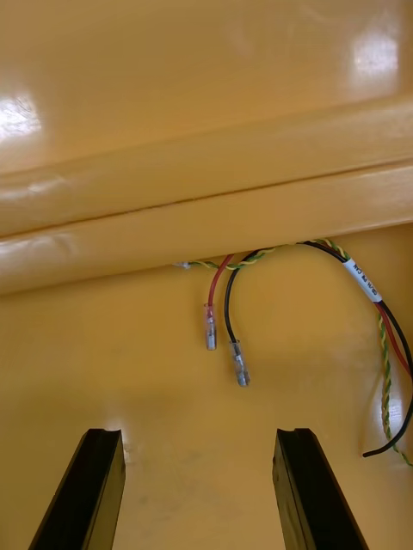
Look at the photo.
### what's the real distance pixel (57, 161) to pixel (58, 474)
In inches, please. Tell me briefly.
Straight-line distance, pixel (57, 161) to pixel (58, 474): 6.5 inches.

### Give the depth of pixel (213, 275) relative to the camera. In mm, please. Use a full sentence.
The range from the camera to pixel (213, 275) is 157 millimeters.

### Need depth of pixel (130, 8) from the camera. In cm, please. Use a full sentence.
Pixel (130, 8) has a depth from the camera of 13.1 centimeters.

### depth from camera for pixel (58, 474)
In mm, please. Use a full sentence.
The distance from the camera to pixel (58, 474) is 184 millimeters.

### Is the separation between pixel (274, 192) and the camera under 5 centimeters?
Nope.

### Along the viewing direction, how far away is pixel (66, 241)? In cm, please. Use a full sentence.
In camera coordinates, pixel (66, 241) has a depth of 9.0 centimeters.

